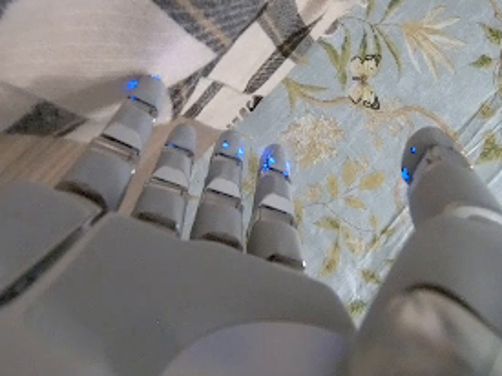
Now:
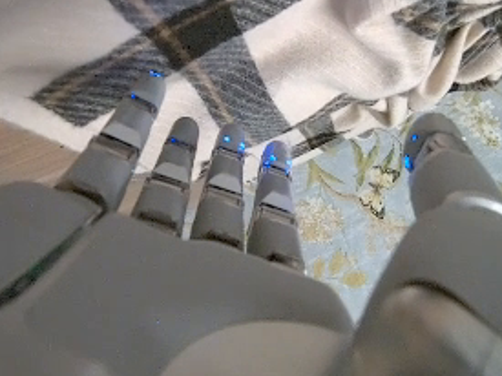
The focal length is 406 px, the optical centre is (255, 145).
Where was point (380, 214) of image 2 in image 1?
[375, 104]
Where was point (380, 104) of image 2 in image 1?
out of view
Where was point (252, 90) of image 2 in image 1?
out of view
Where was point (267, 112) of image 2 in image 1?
out of view
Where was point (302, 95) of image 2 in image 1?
out of view
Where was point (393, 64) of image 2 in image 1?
out of view
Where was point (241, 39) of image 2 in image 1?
out of view
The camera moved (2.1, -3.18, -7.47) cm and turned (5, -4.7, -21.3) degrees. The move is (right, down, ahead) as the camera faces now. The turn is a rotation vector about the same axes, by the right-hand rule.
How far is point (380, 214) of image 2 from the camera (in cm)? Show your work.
Match in image 1: (375, 104)
Lens distortion: small, but non-square pixels can throw off triangulation
Estimated depth: about 65.5 cm
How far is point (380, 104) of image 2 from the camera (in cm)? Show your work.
Match in image 1: out of view, so can't triangulate
Estimated depth: about 40.5 cm
